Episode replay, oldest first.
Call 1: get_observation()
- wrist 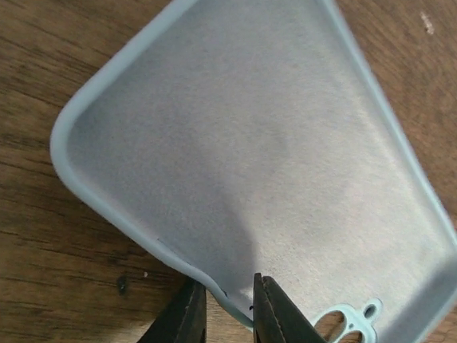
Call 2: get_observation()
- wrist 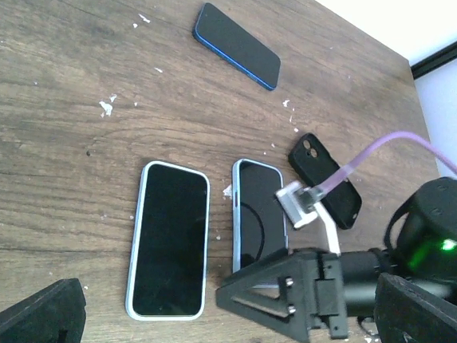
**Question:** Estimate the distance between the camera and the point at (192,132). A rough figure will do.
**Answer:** Depth: 15 inches.

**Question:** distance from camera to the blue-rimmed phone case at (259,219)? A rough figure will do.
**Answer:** Maybe 15 inches.

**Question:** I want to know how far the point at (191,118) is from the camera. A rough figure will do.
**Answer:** It's roughly 15 inches from the lens.

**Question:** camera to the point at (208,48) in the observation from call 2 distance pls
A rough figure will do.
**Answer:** Somewhere near 17 inches.

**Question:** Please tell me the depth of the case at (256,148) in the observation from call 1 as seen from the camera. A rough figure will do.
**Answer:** Roughly 4 inches.

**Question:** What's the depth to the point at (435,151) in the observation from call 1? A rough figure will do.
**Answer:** Around 5 inches.

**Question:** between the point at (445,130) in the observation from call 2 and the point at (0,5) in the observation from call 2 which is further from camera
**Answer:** The point at (445,130) in the observation from call 2 is deeper.

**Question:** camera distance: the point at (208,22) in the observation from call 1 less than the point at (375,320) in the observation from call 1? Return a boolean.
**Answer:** true

